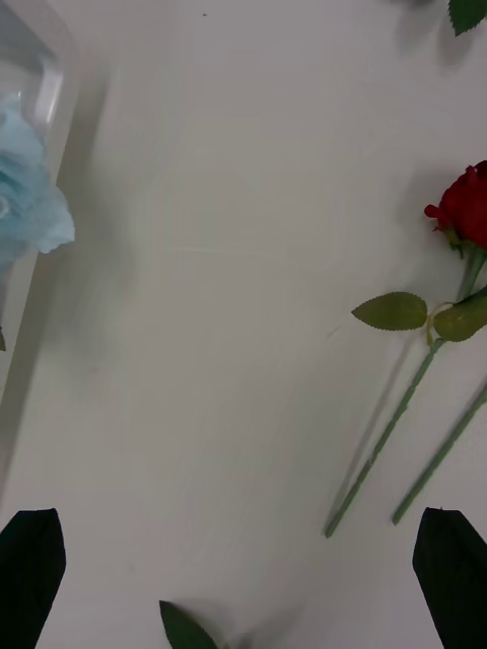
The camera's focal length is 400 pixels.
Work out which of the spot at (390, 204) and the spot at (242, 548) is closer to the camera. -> the spot at (390, 204)
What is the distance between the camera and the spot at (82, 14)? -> approximately 268 millimetres
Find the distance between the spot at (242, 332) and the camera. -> approximately 321 millimetres
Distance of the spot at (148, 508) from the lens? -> approximately 343 millimetres
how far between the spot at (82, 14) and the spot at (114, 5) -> approximately 22 millimetres
